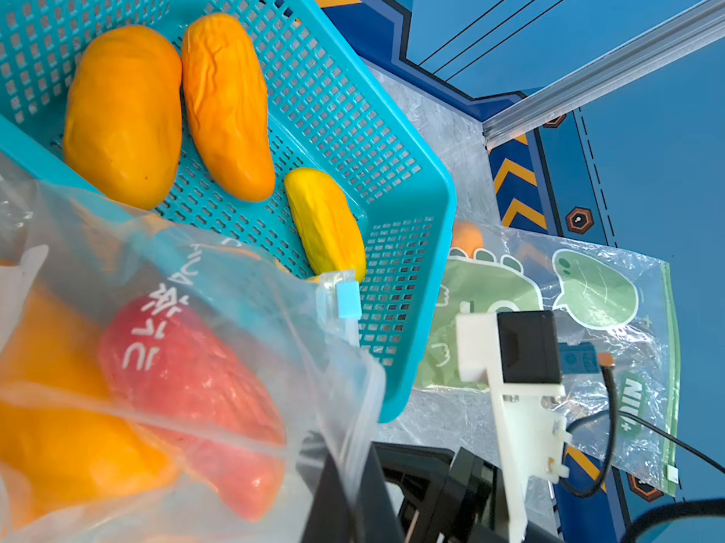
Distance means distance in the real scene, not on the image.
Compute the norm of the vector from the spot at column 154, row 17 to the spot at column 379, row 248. 291 millimeters
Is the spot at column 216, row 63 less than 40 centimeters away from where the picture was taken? yes
